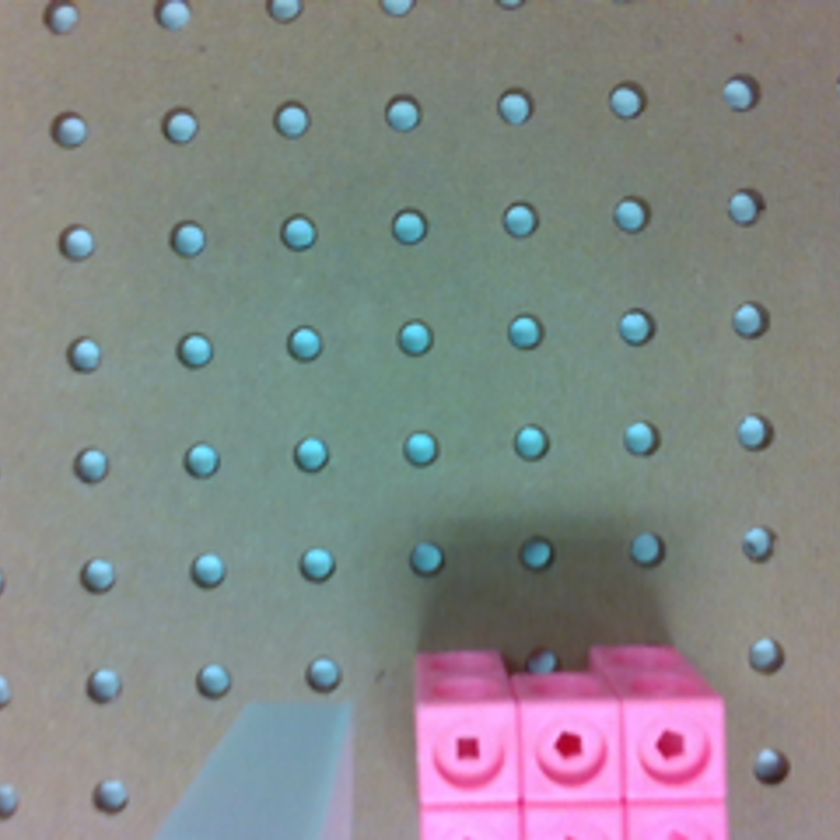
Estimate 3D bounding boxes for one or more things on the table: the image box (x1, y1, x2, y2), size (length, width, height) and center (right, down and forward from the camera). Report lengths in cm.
pink plastic block: [416, 651, 518, 805], [2.1, 1.9, 4.1], [0.9, 6.2, 22.7] cm
pink plastic block: [511, 672, 623, 805], [2.0, 1.9, 4.0], [2.9, 6.2, 22.7] cm
pink plastic block: [592, 648, 728, 802], [2.1, 2.0, 3.9], [4.9, 6.1, 22.8] cm

